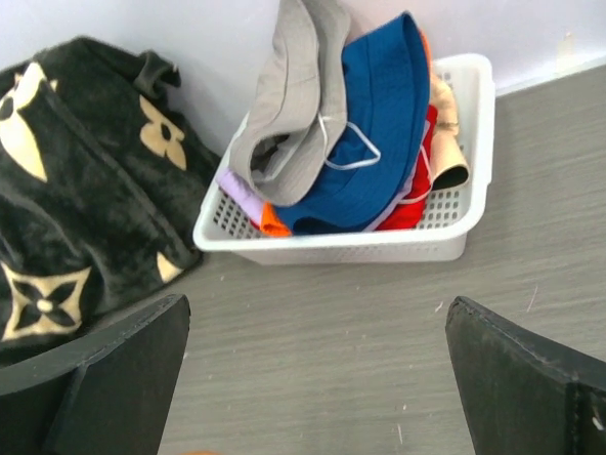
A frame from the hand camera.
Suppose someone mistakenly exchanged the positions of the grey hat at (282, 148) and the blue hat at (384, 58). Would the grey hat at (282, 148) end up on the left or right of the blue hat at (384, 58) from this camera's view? Right
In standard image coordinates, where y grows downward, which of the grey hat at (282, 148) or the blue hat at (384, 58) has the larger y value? The grey hat
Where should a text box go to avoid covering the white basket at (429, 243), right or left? Left
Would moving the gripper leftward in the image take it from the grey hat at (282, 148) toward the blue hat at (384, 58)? No
